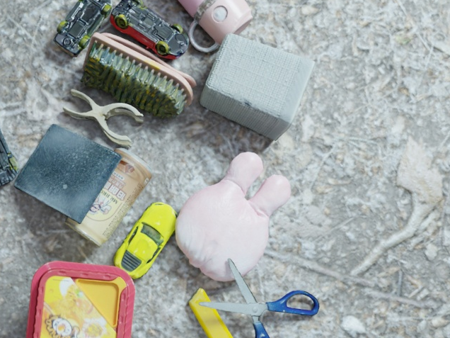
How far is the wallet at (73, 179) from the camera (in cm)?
79.5
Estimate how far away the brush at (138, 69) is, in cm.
81.9
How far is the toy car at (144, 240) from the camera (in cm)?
82.1
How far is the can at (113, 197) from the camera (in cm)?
80.5
